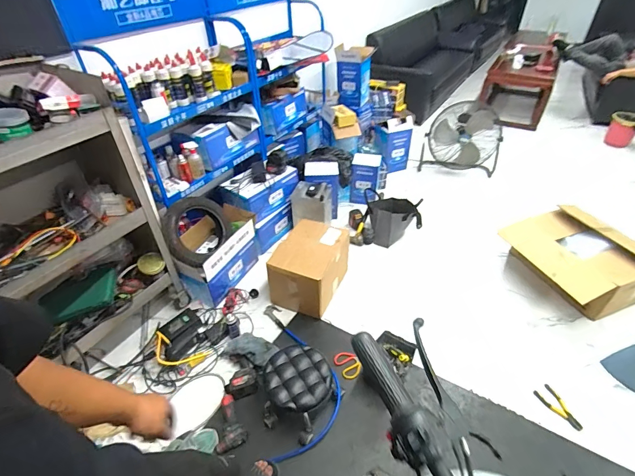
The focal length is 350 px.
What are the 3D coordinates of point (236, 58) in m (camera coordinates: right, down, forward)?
(-0.508, -1.120, 2.190)

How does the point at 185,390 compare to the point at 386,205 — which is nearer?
the point at 185,390

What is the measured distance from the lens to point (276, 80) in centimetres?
228.4

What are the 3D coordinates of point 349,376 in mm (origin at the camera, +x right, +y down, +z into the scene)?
(147, 634, 1606)

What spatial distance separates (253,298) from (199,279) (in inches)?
12.37

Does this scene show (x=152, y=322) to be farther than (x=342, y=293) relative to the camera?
No

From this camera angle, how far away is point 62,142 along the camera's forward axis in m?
1.18

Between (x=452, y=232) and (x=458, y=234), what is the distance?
0.151 feet

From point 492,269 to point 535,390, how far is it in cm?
78.5

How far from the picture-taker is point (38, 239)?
1.35 metres

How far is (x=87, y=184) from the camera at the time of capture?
150.7 cm

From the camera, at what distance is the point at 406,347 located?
5.254 feet

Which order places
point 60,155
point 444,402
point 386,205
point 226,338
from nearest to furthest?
point 444,402
point 60,155
point 226,338
point 386,205

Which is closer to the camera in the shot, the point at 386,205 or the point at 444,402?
the point at 444,402

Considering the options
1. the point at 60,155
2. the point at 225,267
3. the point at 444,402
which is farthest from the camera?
the point at 225,267

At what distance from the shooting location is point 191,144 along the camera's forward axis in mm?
1937

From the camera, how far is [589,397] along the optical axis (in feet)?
4.88

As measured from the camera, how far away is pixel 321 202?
2.22 m

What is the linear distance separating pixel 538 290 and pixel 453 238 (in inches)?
21.22

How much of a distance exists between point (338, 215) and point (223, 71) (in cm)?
123.7

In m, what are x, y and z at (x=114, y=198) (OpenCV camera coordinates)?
(-0.889, -0.172, 1.535)

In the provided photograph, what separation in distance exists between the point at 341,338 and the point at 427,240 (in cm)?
86.4

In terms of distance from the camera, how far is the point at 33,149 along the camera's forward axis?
1062mm
